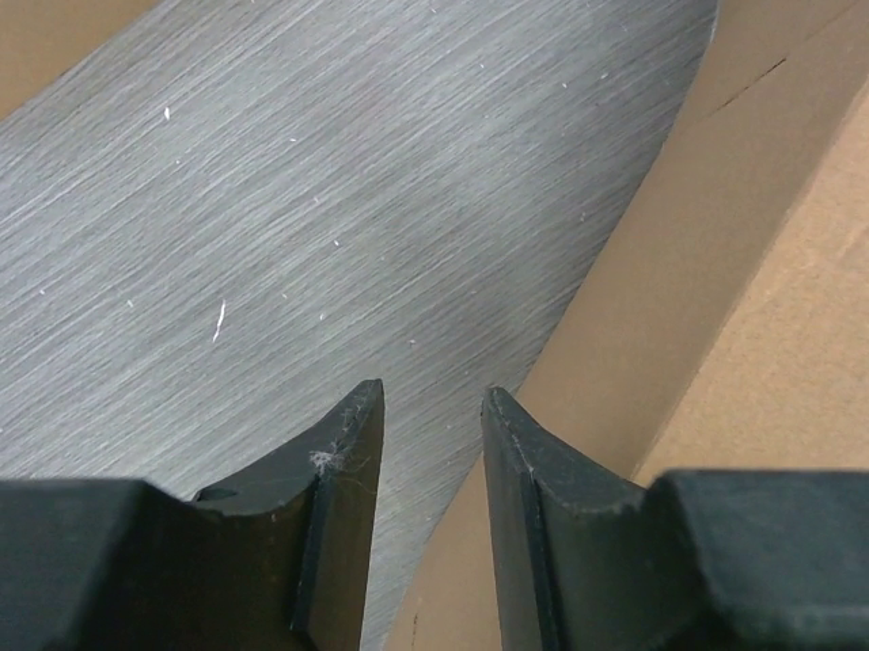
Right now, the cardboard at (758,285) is 8.6 centimetres from the gripper tips.
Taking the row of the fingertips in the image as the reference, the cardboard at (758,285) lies above it.
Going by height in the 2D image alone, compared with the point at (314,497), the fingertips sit higher.
